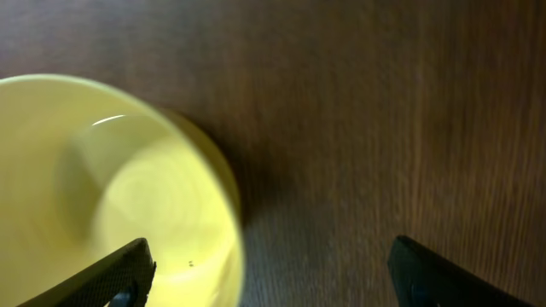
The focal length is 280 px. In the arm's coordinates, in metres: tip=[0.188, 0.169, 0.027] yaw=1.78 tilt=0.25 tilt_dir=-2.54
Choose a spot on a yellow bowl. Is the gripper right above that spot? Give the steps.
Yellow bowl: at (116, 176)
Where the gripper would land: (280, 203)
Gap right in the picture ≈ -0.083 m
Gap up in the picture ≈ 0.012 m
Picture right, in the arm's axes = (cos(yaw), sin(yaw)) = (cos(1.78), sin(1.78)) = (-0.208, 0.978)
Picture up, in the arm's axes = (-sin(yaw), cos(yaw)) = (-0.978, -0.208)
Move = gap right × picture right + gap up × picture up = -0.083 × (-0.208, 0.978) + 0.012 × (-0.978, -0.208) = (0.006, -0.084) m
Target = tip + move = (0.188, 0.169) + (0.006, -0.084) = (0.194, 0.085) m
Length of the move = √(0.006² + (-0.084)²) = 0.084 m
Lined up (within 0.02 m)? 0.084 ≥ 0.02, so no
